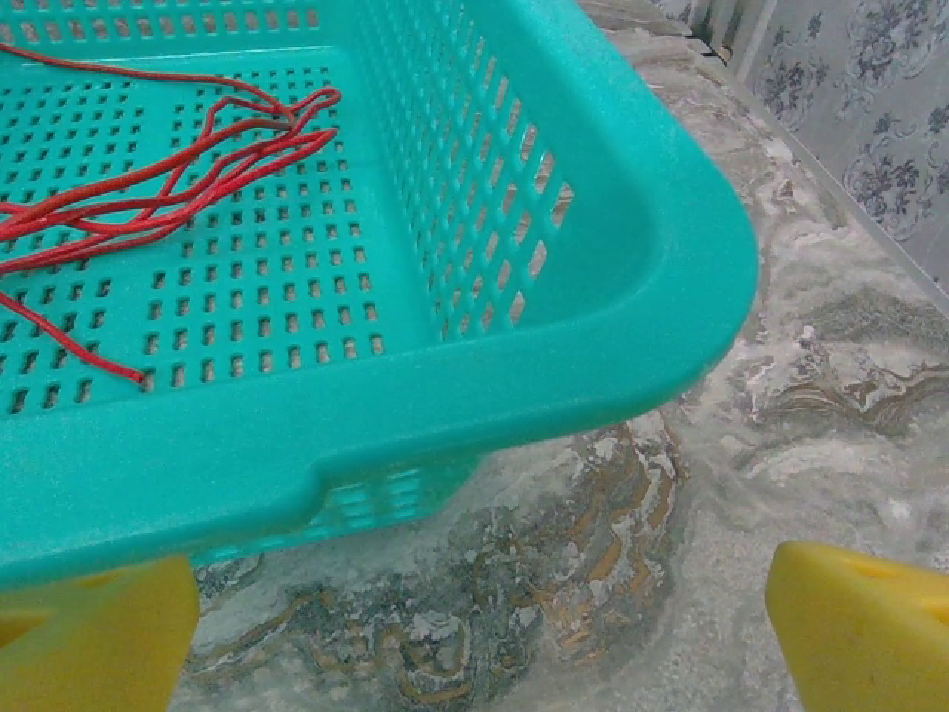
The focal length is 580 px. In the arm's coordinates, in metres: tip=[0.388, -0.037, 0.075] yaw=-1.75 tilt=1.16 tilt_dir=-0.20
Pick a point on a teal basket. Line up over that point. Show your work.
Teal basket: pixel (512, 260)
Where the gripper would land: (483, 576)
Error right in the picture: about 0.007 m
Error up in the picture: about 0.066 m
Picture right, in the arm's axes = (cos(yaw), sin(yaw)) = (cos(-1.75), sin(-1.75)) = (-0.178, -0.984)
Picture up, in the arm's axes = (-sin(yaw), cos(yaw)) = (0.984, -0.178)
Move = error right * picture right + error up * picture up = 0.007 * (-0.178, -0.984) + 0.066 * (0.984, -0.178) = (0.064, -0.019) m
New position = tip + move = (0.388, -0.037) + (0.064, -0.019) = (0.452, -0.056) m
Length of the move = sqrt(0.064^2 + (-0.019)^2) = 0.067 m
Lined up before moving (within 0.02 m)? 0.067 >= 0.02, so no
